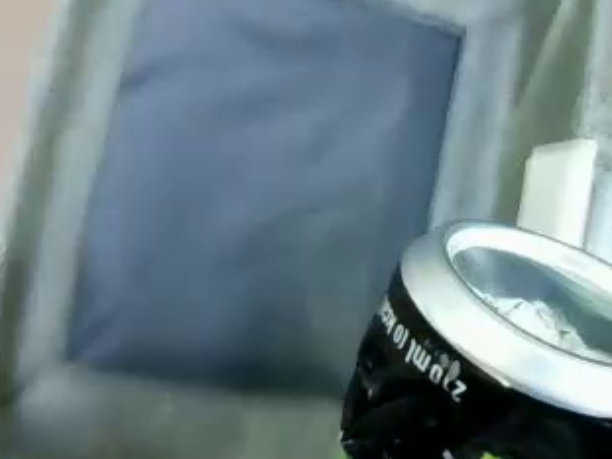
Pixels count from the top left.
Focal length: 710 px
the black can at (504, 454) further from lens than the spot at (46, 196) No
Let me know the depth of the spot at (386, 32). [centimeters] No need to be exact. I'd estimate 36 cm.
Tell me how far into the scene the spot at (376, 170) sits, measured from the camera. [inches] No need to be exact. Somewhere near 14 in.
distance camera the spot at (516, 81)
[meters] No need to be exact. 0.35 m, roughly.
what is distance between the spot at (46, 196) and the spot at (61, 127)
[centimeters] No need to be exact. The distance is about 3 cm.
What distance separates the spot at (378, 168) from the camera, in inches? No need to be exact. Looks like 14 in.
